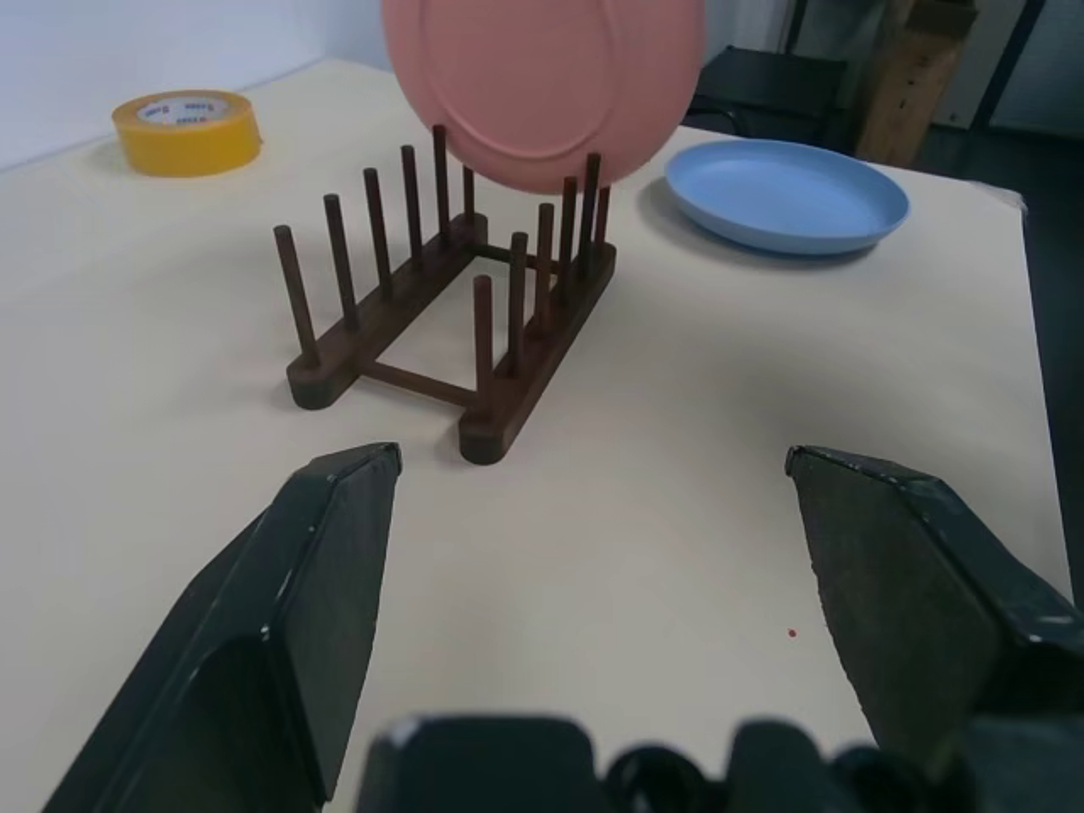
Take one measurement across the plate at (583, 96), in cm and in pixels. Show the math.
True size ≈ 15.1 cm
Endpoints: (405, 96), (691, 96)
Apparent size = 691 - 405 = 286 px
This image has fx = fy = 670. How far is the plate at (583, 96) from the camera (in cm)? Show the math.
Distance from the camera = focal length × true size / apparent size = 670 × 15.1 / 286 = 35.4 cm
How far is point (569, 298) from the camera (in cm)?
37.9
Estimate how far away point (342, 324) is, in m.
0.351
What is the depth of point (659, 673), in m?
0.233
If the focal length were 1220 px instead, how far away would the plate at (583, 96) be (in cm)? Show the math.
Distance from the camera = focal length × true size / apparent size = 1220 × 15.1 / 286 = 64.4 cm
